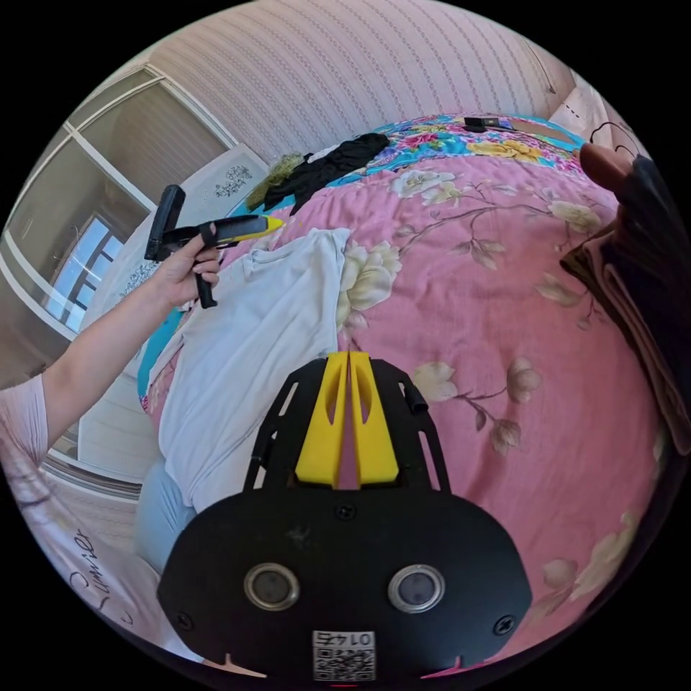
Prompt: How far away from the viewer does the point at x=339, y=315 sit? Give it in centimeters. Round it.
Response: 24 cm

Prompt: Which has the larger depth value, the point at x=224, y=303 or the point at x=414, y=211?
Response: the point at x=224, y=303

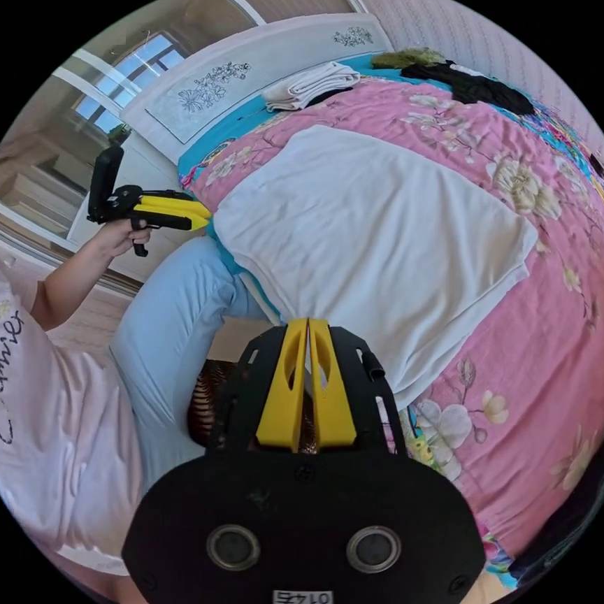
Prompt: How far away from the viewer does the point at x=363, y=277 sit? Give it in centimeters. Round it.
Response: 20 cm

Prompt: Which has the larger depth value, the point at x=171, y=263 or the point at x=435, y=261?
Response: the point at x=171, y=263

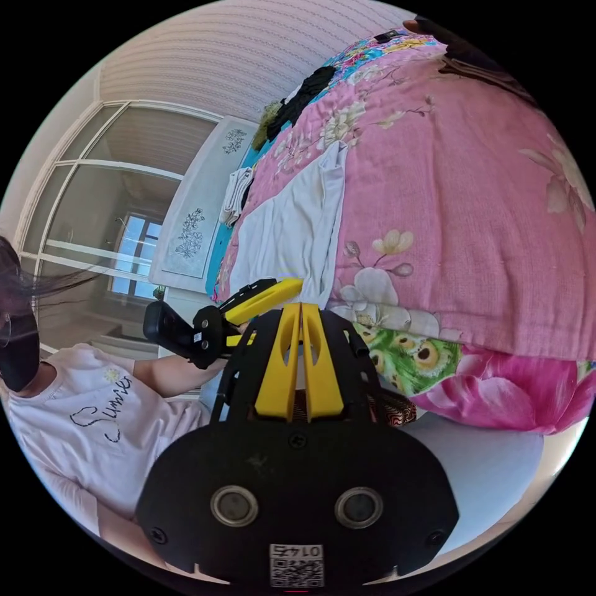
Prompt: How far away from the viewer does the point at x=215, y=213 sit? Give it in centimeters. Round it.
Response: 119 cm

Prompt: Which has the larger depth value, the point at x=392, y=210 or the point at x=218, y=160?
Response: the point at x=218, y=160

